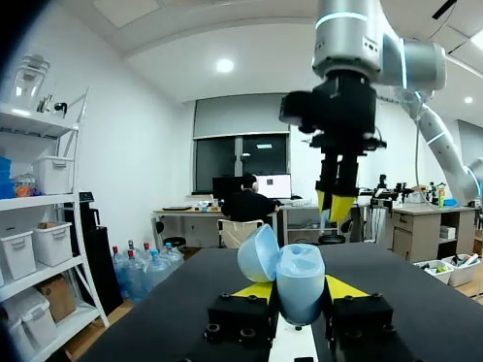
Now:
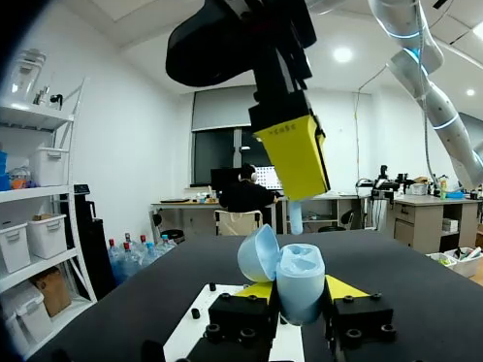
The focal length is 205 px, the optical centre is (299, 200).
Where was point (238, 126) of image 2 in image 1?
[239, 135]
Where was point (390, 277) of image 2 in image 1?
[388, 285]
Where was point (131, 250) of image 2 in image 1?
[135, 258]
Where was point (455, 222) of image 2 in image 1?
[452, 230]
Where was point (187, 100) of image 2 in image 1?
[189, 108]
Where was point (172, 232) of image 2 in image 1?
[174, 239]
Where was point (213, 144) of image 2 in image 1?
[214, 152]
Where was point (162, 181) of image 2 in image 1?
[164, 188]
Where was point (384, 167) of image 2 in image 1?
[383, 176]
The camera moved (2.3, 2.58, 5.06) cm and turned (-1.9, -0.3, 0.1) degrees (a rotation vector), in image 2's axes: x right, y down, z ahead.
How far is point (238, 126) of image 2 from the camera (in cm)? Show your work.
Match in image 1: (239, 135)
Lens distortion: too large to triangulate
Estimated depth ~ 292.2 cm
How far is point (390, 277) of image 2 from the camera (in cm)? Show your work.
Match in image 1: (388, 285)
Lens distortion: too large to triangulate
Estimated depth ~ 34.5 cm
